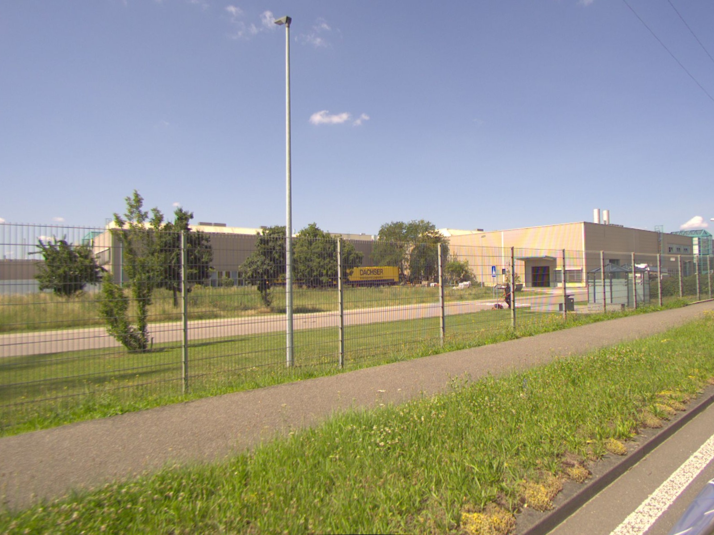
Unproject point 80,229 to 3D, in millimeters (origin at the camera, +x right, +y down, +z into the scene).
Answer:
(-3069, -409, 4985)

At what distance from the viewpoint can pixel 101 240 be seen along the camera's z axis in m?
5.18

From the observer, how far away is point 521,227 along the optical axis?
3119 inches

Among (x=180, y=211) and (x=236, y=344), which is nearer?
(x=236, y=344)

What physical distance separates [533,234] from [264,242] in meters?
60.2

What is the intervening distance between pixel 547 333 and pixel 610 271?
5.46 m

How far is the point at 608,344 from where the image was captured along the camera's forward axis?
7.91 meters

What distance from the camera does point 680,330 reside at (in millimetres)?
8725

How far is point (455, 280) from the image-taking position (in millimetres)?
9102

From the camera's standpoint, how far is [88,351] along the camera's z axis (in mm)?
13999

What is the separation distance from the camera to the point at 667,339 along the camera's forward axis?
7646 millimetres

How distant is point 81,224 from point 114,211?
8766mm

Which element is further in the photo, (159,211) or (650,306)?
(650,306)

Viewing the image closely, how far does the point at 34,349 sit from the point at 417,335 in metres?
14.1

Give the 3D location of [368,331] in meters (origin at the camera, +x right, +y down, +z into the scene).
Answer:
(0.44, 2.36, 16.84)

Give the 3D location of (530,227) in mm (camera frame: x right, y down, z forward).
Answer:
(30822, -6866, 77735)

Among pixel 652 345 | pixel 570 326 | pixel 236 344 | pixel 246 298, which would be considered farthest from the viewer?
pixel 246 298

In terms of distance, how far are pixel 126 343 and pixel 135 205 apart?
3.98 meters

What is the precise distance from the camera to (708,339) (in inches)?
314

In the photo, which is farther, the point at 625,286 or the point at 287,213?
the point at 625,286

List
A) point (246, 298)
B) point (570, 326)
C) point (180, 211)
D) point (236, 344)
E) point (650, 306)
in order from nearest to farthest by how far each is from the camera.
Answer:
point (570, 326) → point (236, 344) → point (650, 306) → point (180, 211) → point (246, 298)

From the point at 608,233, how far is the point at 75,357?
81.1m

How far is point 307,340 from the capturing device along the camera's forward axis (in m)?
14.3
